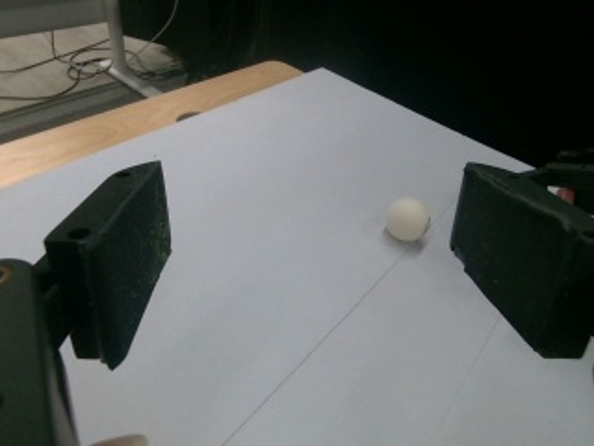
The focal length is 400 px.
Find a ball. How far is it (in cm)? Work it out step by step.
Position in the image: (407, 220)
Edges: (407, 197), (407, 242)
Size in pixels = 242 - 197 = 45 px
Real size ≈ 4.1 cm
Distance = focal length * real size / size in pixels = 400 * 4.1 / 45 = 36.4 cm
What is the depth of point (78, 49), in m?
2.316
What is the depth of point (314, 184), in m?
0.433
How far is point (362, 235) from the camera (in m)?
0.383
